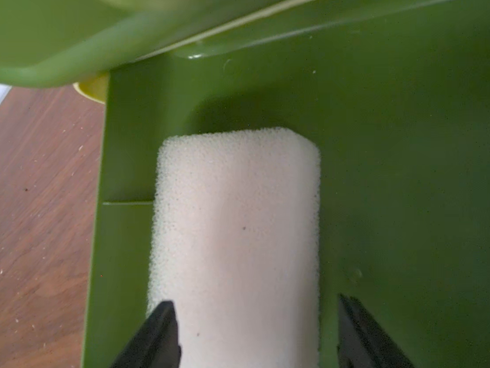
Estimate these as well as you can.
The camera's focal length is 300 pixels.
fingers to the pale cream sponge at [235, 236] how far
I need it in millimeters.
28 mm
